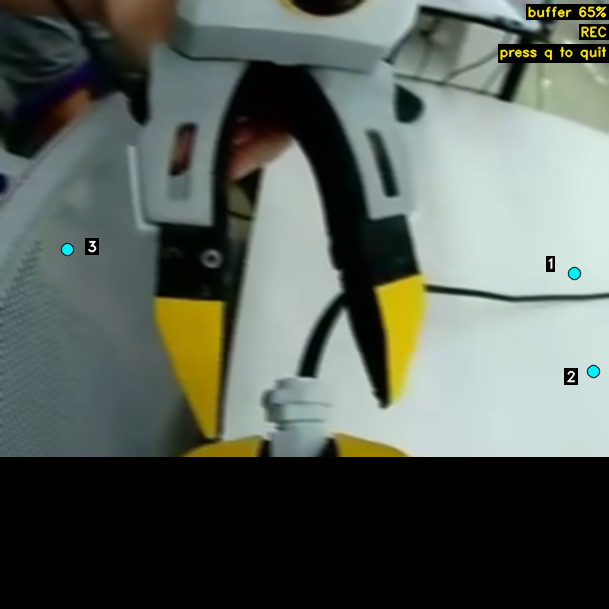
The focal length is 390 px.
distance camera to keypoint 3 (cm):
22.6
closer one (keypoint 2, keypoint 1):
keypoint 2
